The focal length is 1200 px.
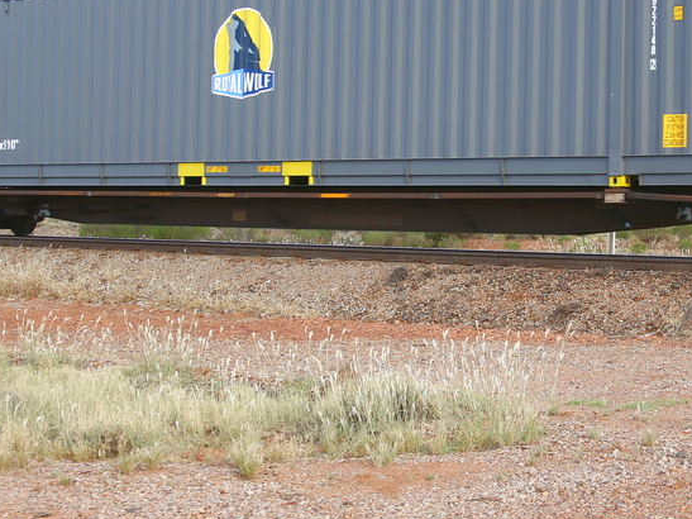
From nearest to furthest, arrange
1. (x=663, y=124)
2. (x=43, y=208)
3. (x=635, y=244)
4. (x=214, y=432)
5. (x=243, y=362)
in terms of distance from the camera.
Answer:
(x=214, y=432), (x=243, y=362), (x=663, y=124), (x=43, y=208), (x=635, y=244)

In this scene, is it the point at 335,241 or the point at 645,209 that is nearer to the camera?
the point at 645,209

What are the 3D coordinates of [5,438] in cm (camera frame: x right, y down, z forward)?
(-173, 91, 648)

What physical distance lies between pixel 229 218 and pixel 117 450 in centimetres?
1076

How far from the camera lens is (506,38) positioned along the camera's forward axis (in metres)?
13.3

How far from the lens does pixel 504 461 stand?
595cm

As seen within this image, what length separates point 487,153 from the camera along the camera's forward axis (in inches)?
535

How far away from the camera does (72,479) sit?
19.9 feet

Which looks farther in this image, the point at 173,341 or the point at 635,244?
the point at 635,244

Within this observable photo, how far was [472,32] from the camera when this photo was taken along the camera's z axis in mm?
13636

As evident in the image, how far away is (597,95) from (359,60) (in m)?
3.35

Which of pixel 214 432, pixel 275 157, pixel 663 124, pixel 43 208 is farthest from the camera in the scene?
pixel 43 208

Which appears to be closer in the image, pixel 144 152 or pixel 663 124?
pixel 663 124

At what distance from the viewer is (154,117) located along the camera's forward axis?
56.0 ft

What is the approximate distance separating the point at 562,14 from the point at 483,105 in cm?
140

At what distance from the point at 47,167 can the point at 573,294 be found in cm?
940

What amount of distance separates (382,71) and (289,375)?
21.7 feet

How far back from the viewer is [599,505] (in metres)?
5.08

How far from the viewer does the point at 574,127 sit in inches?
506

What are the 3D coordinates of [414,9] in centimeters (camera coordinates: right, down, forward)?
(81, -297, 1415)

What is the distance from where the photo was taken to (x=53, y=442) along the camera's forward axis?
665cm

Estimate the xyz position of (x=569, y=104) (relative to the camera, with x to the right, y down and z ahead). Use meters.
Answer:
(2.44, -1.69, 12.86)

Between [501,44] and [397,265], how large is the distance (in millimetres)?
3019
